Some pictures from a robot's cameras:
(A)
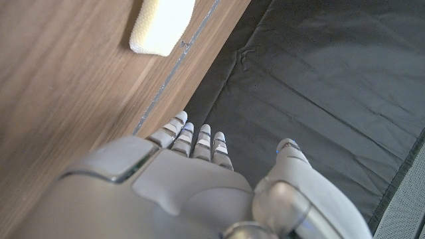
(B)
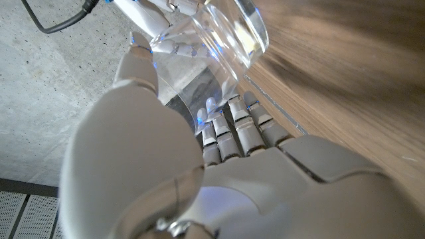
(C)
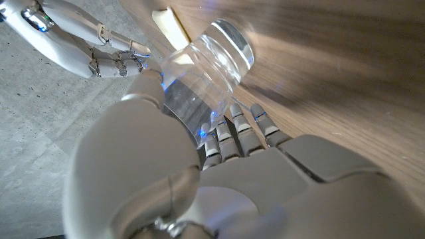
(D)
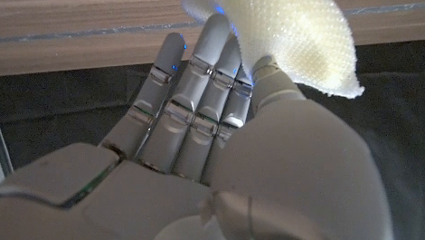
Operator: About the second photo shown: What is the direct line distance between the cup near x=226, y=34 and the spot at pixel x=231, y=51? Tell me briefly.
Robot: Around 1.3 centimetres.
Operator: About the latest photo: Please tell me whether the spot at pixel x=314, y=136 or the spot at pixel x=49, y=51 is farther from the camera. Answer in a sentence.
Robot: The farther one is the spot at pixel x=49, y=51.
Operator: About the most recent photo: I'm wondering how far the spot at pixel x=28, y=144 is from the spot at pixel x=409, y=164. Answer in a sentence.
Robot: It comes to 104.2 centimetres.
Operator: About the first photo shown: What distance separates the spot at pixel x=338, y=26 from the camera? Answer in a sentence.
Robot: The depth is 56.4 centimetres.
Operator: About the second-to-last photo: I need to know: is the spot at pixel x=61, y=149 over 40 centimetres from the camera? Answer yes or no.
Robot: Yes
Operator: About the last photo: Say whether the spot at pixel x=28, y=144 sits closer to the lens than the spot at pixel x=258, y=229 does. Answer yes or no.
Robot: No
